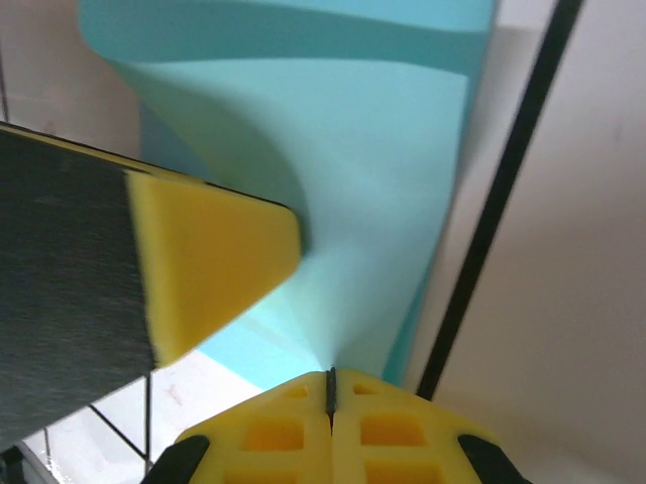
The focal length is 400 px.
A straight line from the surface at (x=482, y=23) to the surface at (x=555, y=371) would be 6.4 cm long.
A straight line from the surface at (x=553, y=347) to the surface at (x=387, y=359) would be 3.6 cm long.
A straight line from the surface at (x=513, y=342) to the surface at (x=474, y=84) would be 4.9 cm long.
